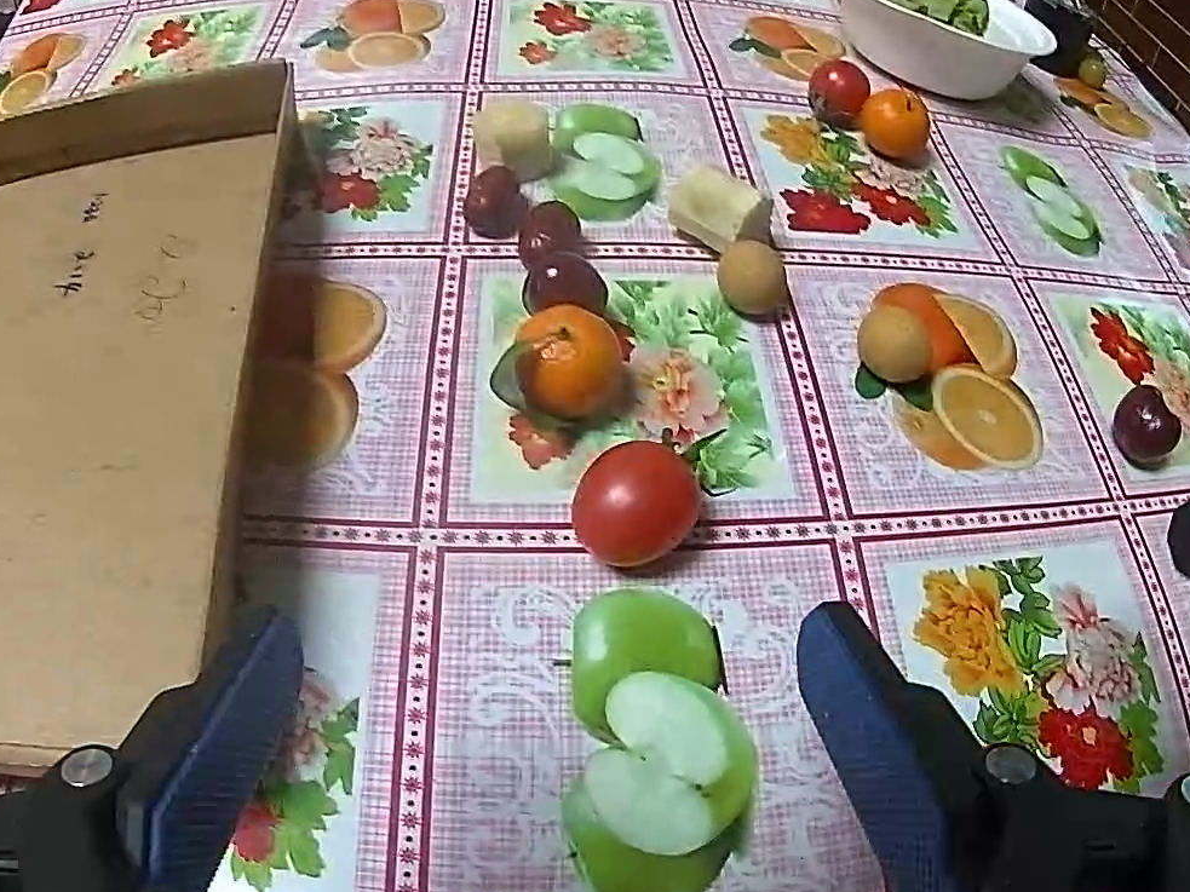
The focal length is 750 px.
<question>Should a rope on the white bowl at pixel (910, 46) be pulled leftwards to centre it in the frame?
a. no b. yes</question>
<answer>b.</answer>
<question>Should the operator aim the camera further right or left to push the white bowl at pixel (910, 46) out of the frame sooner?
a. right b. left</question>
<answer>b.</answer>
